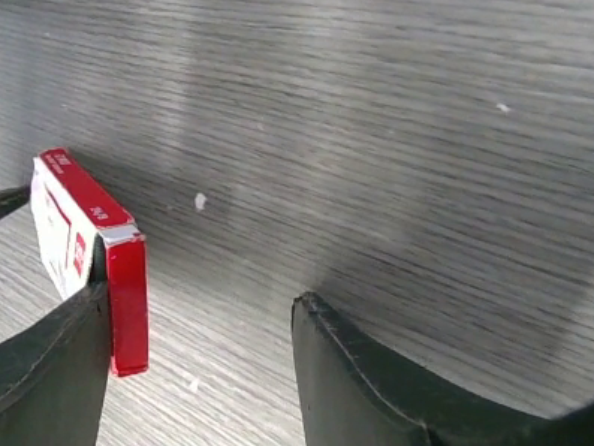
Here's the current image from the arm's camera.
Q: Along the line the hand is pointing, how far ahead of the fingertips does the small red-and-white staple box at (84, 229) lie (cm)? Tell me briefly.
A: 1.3 centimetres along the approach axis.
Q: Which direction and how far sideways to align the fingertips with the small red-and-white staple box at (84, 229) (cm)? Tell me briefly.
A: Roughly 2.9 centimetres left.
